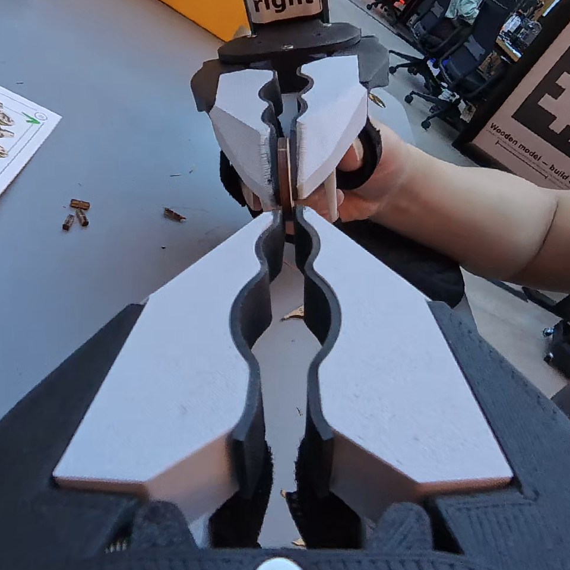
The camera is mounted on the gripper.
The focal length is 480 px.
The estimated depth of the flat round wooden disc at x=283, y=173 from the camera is 13.8 centimeters.
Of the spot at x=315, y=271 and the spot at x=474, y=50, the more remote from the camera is the spot at x=474, y=50.
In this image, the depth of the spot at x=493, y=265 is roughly 42.4 centimeters.
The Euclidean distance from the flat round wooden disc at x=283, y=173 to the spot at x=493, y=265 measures 34.2 centimeters.
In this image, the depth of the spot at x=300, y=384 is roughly 24.9 centimeters.
